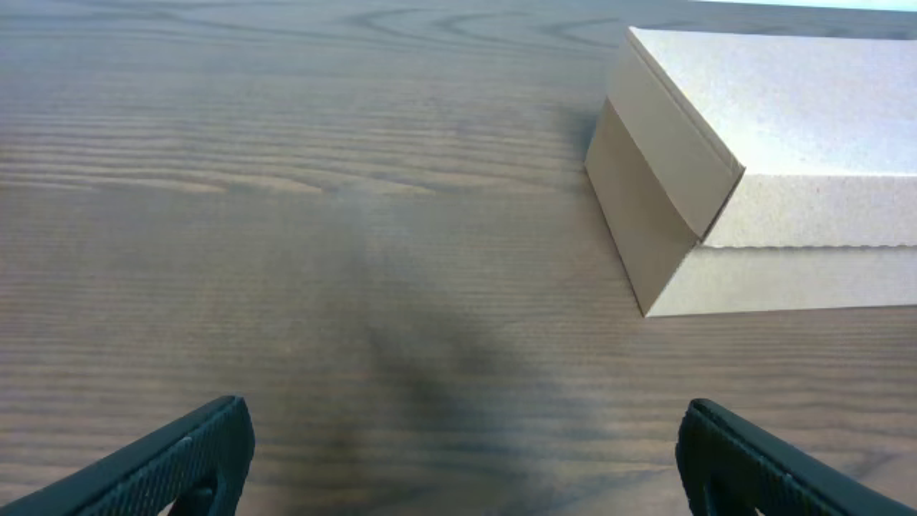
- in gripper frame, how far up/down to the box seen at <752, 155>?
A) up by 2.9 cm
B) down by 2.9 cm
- A
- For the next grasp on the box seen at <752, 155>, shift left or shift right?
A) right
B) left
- A
